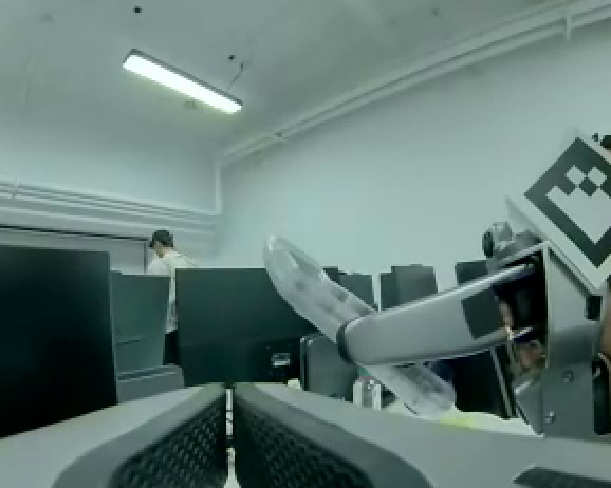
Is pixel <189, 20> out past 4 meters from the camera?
No
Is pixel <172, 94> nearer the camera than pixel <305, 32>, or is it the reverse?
Pixel <305, 32>
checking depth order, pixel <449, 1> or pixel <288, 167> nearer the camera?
Pixel <449, 1>
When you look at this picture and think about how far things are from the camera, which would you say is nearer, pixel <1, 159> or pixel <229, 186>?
Pixel <1, 159>
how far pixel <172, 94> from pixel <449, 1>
3.00 meters
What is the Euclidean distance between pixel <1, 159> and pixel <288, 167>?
3.05 meters
